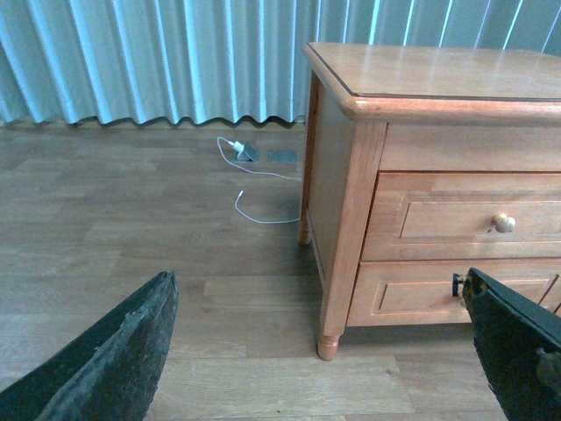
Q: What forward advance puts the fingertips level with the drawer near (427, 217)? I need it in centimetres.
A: 33.2 centimetres
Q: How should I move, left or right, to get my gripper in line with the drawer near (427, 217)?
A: right
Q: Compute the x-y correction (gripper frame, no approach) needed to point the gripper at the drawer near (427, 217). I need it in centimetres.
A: 19.2 centimetres right, then 17.0 centimetres down
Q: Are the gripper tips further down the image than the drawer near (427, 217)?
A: yes
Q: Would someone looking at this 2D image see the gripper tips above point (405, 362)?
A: yes
